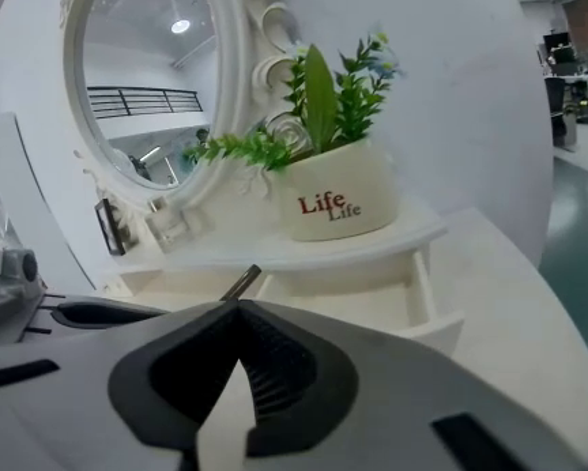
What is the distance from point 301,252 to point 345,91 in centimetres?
14.8

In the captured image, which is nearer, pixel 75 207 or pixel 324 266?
pixel 324 266

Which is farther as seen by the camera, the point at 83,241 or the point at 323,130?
the point at 83,241

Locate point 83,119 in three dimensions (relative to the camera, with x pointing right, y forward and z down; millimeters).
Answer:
(-532, 298, -293)

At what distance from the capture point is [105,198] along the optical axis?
0.39m

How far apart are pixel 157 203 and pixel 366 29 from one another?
0.42m

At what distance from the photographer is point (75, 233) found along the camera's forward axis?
2.179 feet

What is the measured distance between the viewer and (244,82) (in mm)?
219

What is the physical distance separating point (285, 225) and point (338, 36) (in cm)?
26.3

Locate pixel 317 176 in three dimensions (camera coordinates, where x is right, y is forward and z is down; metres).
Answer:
(0.021, 0.172, -0.049)

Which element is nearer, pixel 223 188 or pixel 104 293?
pixel 223 188

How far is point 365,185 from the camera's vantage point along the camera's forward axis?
16.9 cm

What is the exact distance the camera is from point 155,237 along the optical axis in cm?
31.4

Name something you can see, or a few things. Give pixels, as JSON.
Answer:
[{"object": "open drawer", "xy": [415, 298]}]

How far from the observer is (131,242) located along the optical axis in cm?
44.5

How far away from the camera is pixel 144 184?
1.256 ft

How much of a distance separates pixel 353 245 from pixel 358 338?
0.371 ft

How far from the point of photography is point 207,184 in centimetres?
31.1
